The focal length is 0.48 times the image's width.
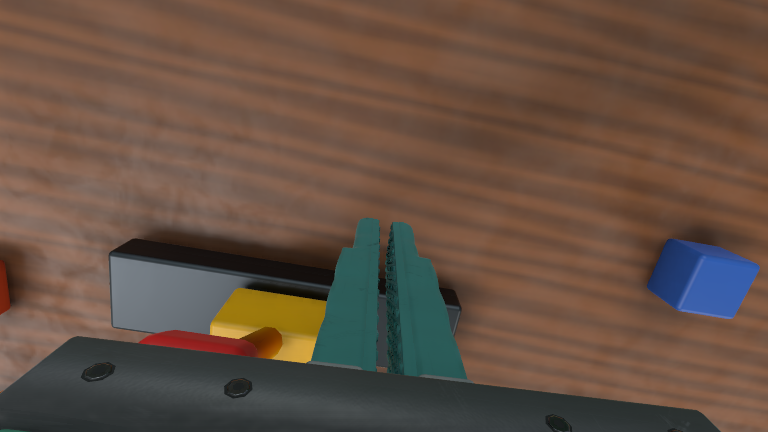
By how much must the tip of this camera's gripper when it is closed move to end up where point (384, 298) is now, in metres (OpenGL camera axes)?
(0.001, -0.052, -0.093)

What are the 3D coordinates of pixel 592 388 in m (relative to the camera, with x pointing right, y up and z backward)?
(0.205, -0.170, -0.371)

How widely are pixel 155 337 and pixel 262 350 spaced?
7.8cm

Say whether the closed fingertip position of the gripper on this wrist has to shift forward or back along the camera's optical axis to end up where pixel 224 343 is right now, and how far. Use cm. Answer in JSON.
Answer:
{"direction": "back", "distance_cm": 8.6}

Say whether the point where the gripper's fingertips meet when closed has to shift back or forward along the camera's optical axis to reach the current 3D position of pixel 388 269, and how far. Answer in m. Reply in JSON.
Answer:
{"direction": "back", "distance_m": 0.032}

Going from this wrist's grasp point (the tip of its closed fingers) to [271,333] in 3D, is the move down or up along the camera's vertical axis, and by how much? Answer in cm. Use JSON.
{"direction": "down", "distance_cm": 5.8}

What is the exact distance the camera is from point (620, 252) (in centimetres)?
32.7

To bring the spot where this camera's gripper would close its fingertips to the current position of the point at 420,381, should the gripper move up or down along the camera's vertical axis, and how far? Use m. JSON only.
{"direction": "down", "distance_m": 0.019}

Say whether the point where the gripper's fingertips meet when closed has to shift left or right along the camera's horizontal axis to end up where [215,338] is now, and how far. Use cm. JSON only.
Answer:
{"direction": "left", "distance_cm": 5.7}

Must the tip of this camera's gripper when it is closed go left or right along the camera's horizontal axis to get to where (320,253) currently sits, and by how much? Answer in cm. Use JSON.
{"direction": "left", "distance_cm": 5.4}

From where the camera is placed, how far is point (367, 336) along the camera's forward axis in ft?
0.343

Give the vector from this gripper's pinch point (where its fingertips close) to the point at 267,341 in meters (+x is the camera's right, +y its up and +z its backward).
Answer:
(-0.063, -0.055, 0.001)

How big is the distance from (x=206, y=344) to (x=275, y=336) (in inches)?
4.57

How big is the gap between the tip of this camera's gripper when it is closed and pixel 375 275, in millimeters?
68

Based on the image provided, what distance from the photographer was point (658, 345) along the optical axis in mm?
357

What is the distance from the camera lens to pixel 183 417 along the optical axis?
0.060 metres

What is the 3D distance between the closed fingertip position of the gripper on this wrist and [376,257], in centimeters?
5.2

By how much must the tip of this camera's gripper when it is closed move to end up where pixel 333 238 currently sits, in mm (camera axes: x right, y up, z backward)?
(-42, -6, -112)

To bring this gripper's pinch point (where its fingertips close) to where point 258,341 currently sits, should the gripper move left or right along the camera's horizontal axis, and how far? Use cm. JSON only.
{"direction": "left", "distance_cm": 6.4}

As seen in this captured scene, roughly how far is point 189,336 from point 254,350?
0.85 inches
